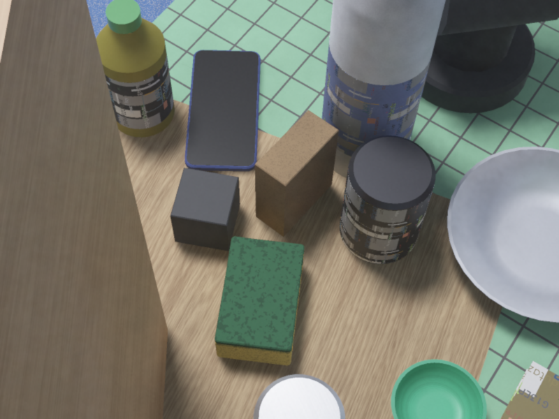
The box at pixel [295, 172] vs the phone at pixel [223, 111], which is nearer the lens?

The box is in front.

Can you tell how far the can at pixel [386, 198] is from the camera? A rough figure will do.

30 in or so.

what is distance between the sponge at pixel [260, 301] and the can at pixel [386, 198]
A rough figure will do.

Approximately 5 in.

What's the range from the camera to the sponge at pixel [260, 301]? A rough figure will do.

Looks like 31 in.

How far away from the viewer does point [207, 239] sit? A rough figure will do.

Maybe 33 in.

